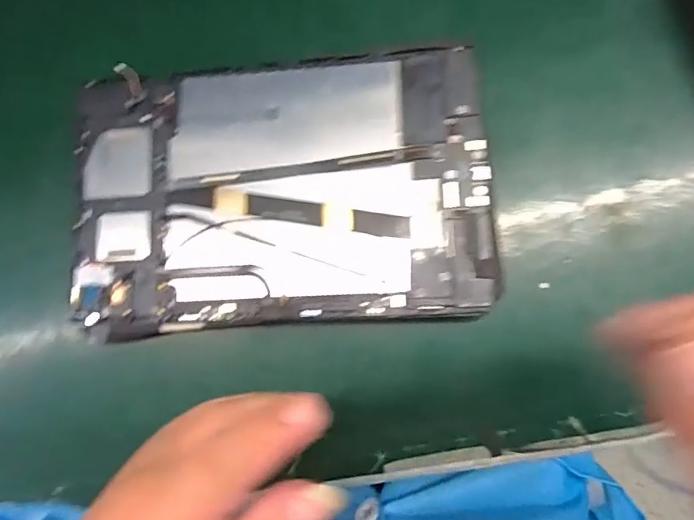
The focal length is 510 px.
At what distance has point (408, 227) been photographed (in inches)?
11.19

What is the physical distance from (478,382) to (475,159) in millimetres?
129

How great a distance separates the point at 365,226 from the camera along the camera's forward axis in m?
0.286

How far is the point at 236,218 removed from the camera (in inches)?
11.66

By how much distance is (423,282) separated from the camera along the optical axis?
0.279 m

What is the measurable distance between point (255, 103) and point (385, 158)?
8.3 cm

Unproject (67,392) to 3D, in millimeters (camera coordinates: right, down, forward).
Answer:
(-204, 97, 369)

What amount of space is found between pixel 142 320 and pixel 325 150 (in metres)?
0.145

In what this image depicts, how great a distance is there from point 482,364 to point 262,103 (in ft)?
0.658

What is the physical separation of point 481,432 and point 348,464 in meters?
0.080

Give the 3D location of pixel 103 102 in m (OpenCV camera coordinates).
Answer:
(-0.152, -0.098, 0.316)

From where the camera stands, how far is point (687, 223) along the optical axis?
28.6cm

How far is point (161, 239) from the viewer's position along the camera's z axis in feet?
0.986

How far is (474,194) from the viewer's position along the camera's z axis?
0.917ft

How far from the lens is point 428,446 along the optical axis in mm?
298

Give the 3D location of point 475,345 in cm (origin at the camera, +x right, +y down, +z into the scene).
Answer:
(7.6, 5.1, 30.7)

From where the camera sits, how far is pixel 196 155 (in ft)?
0.986

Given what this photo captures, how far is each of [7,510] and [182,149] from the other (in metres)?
0.199
